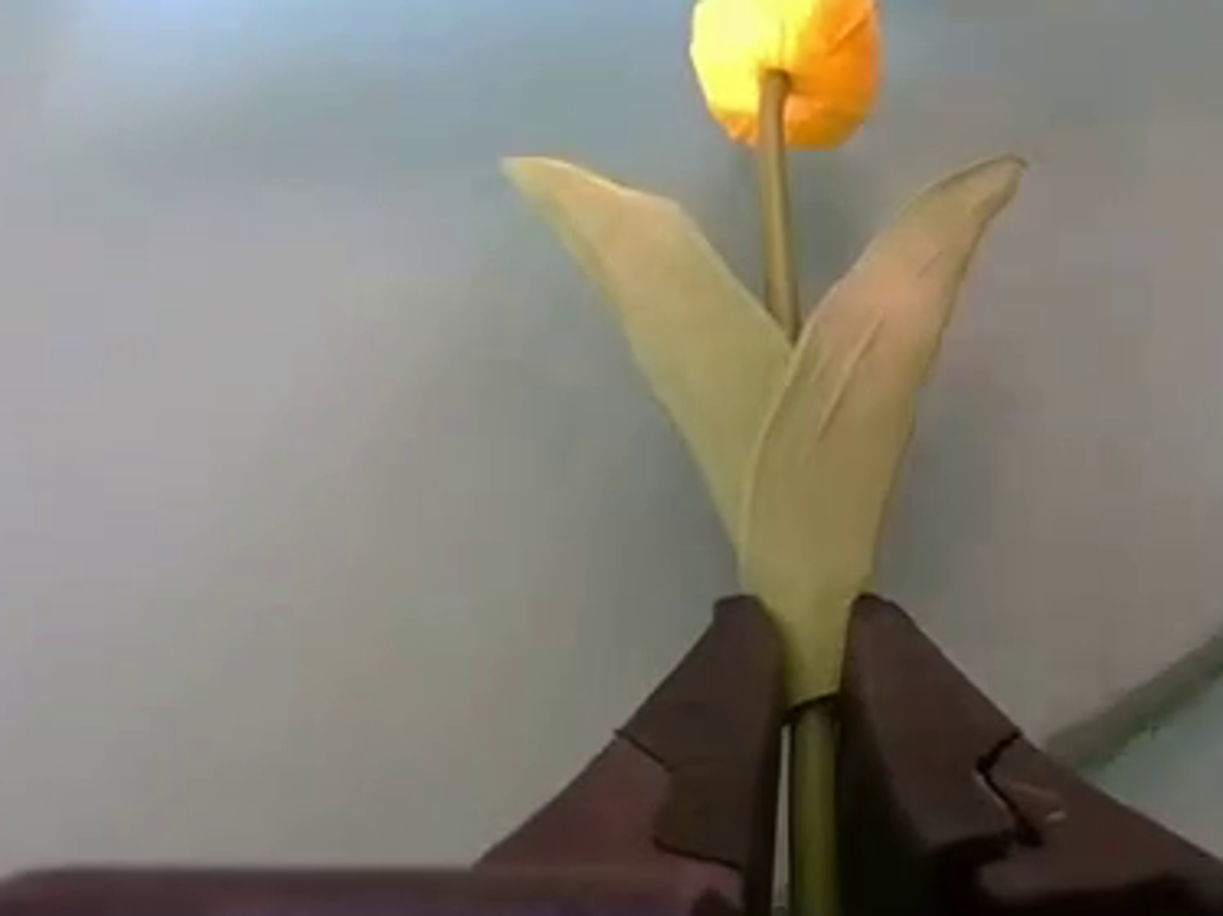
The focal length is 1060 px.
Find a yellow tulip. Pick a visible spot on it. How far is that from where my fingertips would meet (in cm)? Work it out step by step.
Where the fingertips would meet: at (787, 647), depth ≈ 11.0 cm
Yellow tulip: at (786, 11), depth ≈ 16.3 cm
Ahead = object depth - fingertip depth = 16.3 - 11.0 = 5.3 cm
Right of the fingertips ≈ 0.5 cm
Down from the fingertips ≈ -8.9 cm
Distance = sqrt(ahead^2 + right^2 + down^2) = sqrt(5.3^2 + 0.5^2 + (-8.9)^2) = 10.4 cm
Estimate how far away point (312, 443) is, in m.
0.18
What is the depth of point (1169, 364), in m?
0.17
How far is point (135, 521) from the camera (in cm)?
17.4
